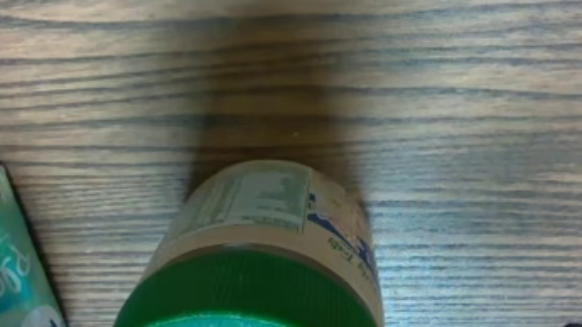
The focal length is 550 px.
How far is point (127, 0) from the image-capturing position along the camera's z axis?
0.541 ft

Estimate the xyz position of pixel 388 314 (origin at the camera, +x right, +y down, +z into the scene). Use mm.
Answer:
(35, 54, 199)

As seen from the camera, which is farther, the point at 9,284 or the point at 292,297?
the point at 9,284

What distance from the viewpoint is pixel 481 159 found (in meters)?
0.18

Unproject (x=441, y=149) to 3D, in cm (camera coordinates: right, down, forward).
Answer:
(4.8, -0.5, 17.5)

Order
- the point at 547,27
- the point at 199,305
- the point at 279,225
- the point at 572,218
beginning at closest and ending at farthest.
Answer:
the point at 199,305 → the point at 279,225 → the point at 547,27 → the point at 572,218

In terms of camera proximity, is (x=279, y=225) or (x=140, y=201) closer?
(x=279, y=225)

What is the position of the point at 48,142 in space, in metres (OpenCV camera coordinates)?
(-0.082, -0.007, 0.184)

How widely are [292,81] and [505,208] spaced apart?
0.08m

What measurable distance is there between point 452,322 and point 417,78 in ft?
0.30

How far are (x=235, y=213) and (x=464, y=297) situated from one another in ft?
0.33

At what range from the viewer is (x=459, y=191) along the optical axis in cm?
18.0

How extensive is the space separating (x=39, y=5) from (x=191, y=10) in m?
0.05

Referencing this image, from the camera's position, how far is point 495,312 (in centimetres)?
19.5

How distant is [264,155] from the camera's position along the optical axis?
18.0 centimetres

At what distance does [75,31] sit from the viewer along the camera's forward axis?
0.17 metres

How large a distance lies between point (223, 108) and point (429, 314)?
0.10 m

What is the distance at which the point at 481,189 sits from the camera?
0.18 meters

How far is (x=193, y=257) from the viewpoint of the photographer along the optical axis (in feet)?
0.39

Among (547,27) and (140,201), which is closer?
(547,27)

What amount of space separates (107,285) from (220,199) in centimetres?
8.2

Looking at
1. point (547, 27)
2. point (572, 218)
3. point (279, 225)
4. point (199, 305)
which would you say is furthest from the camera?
point (572, 218)

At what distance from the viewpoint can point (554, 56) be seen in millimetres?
162
